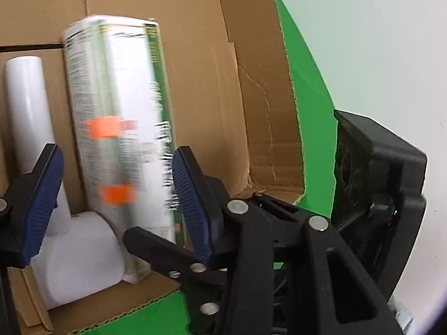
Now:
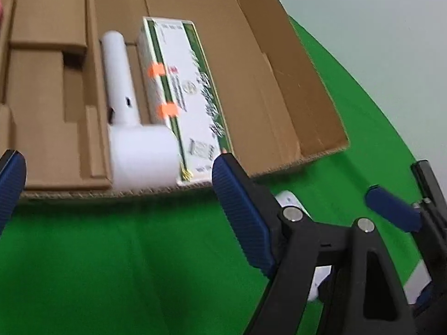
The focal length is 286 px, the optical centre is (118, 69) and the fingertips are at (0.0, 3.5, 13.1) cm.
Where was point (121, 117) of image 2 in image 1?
[50, 231]
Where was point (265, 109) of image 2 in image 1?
[222, 127]
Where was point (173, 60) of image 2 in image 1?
[127, 105]
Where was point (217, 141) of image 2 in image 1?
[171, 218]
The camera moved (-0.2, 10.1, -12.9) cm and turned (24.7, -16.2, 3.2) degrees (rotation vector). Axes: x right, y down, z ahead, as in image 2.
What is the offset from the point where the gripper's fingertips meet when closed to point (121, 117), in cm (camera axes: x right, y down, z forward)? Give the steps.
In image 1: (50, 231)
Lens distortion: noticeable, but triangulation still works here
Without the rotation = (50, 231) rotated by (-24.7, 16.2, -3.2) degrees = (139, 459)
Shift in y = 459 − 117 = 342 px
Pixels from centre = 459 − 69 = 390 px
Depth = (focal length × move down − pixels from centre × move ahead) / shift = (286 × 10.1 − 390 × (-12.9)) / 342 = (2888.6 − (-5031)) / 342 = 7919.6 / 342 = 23.2 cm
Right of the camera = (x − centre x) × depth / focal length = (121 − 118) × 23.2 / 286 = 0.2 cm
Down from the camera = (y − centre y) × depth / focal length = (117 − 69) × 23.2 / 286 = 3.9 cm
Offset = (right, down, depth) − fingertips = (0.2, 3.9, 23.2) − (0.0, 3.5, 13.1) = (0.2, 0.4, 10.1) cm
Between the fingers? no
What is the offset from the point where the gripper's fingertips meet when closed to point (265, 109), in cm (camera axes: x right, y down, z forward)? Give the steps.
In image 1: (222, 127)
Lens distortion: noticeable, but triangulation still works here
Without the rotation = (222, 127) rotated by (-24.7, 16.2, -3.2) degrees = (379, 296)
Shift in y = 296 − 109 = 187 px
Pixels from centre = 296 − 69 = 227 px
Depth = (focal length × move down − pixels from centre × move ahead) / shift = (286 × 10.1 − 227 × (-12.9)) / 187 = (2888.6 − (-2928.3)) / 187 = 5816.9 / 187 = 31.1 cm
Right of the camera ≈ 17.9 cm
Down from the camera ≈ 4.9 cm
Offset = (right, down, depth) − fingertips = (17.9, 4.9, 31.1) − (0.0, 3.5, 13.1) = (17.9, 1.4, 18.0) cm
Between the fingers? no
